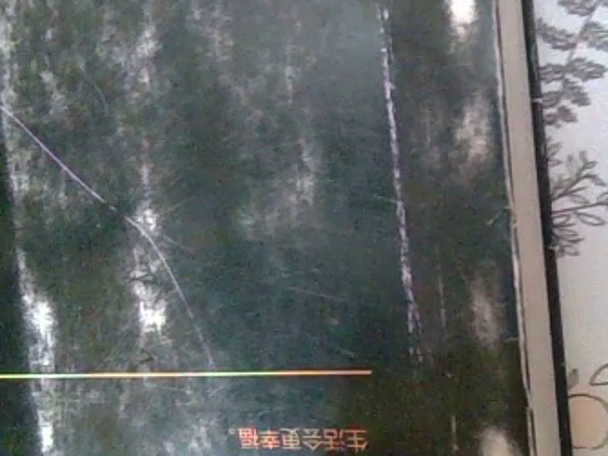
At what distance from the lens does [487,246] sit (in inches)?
3.15

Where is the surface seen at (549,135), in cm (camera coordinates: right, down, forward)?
(3.3, -1.2, 9.2)

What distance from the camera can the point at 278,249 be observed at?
91 millimetres

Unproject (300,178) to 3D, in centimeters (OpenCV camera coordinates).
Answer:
(0.0, -0.6, 8.9)

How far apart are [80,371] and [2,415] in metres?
0.017

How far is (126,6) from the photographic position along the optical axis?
100 mm

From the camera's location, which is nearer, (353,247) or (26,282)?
(353,247)

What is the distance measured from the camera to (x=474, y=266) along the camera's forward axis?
81mm

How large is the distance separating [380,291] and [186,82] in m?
0.038

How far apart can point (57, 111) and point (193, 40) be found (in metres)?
0.024

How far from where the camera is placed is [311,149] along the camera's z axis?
0.291 ft

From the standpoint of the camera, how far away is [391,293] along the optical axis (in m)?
0.085

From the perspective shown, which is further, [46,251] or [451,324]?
[46,251]

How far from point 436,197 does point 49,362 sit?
6.2cm

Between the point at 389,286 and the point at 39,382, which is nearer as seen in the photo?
the point at 389,286

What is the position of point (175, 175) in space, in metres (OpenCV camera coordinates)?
(-0.017, -0.007, 0.097)

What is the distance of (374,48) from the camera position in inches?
3.33

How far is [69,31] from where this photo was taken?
104 mm

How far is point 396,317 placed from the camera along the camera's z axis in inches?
3.32

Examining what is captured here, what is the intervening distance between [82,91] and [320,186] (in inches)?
1.49
